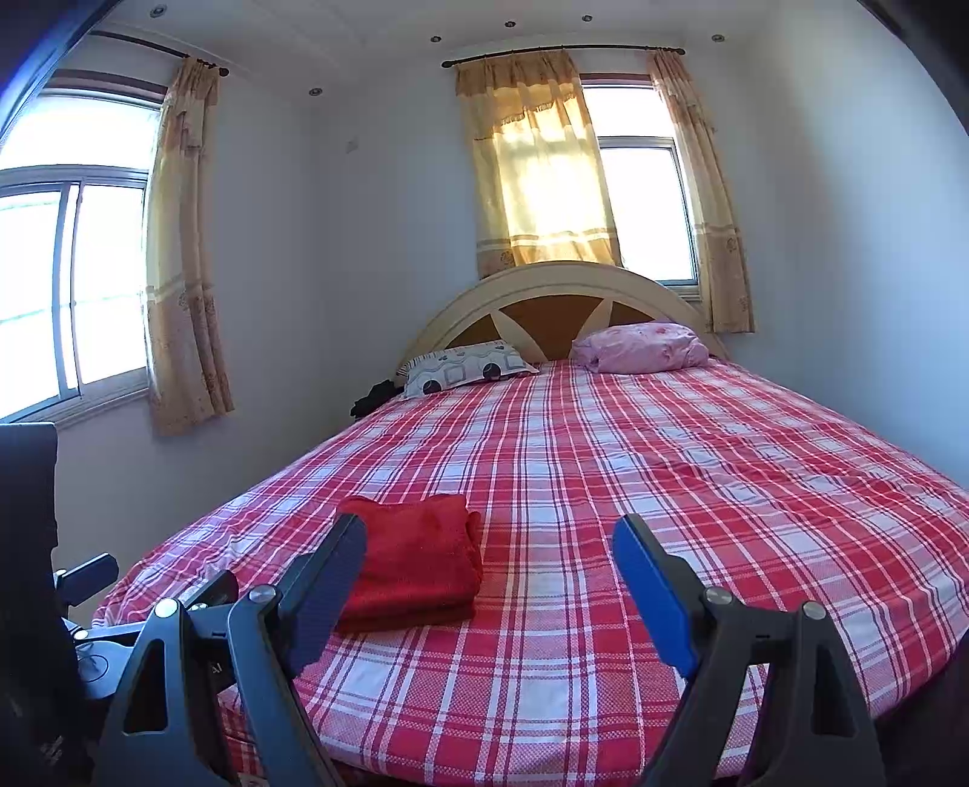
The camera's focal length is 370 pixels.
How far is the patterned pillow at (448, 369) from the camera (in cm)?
166.3
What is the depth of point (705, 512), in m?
0.46
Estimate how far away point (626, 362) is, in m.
1.44
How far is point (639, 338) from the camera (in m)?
1.51
